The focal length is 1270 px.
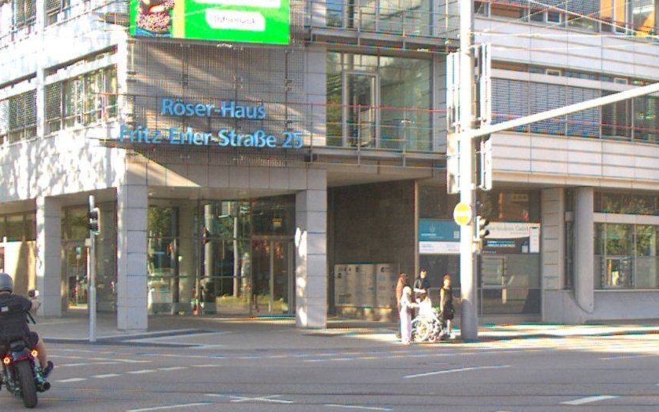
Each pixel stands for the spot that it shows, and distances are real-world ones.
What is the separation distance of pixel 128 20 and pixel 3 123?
1068 centimetres

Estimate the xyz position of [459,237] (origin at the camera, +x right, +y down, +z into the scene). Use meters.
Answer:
(4.17, 0.95, 40.62)

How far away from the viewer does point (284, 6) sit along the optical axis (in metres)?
35.8

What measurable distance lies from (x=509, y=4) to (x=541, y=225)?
7.36 m

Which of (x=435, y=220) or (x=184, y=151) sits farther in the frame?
(x=435, y=220)

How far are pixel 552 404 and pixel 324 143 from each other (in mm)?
23378

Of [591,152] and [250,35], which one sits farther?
[591,152]

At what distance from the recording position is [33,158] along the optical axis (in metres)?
41.3

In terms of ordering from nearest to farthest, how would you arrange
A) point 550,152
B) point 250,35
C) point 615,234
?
point 250,35
point 550,152
point 615,234

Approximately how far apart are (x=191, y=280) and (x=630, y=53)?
16347 mm

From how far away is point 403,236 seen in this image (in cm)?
4036

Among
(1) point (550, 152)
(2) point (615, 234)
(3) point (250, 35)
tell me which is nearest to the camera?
(3) point (250, 35)

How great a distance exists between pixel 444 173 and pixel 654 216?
371 inches

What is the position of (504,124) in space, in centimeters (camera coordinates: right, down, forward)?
(474, -210, 3450)

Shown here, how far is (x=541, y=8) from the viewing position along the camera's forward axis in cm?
3984

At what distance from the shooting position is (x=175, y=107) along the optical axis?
3447cm

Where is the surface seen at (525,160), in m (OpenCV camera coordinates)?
(6.05, -1.33, 39.27)

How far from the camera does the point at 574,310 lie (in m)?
41.1

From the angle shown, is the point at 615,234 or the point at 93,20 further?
the point at 615,234

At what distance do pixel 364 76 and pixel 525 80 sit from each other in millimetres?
5140

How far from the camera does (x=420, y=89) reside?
4010cm

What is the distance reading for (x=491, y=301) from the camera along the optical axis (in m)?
41.2

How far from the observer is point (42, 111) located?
134 feet
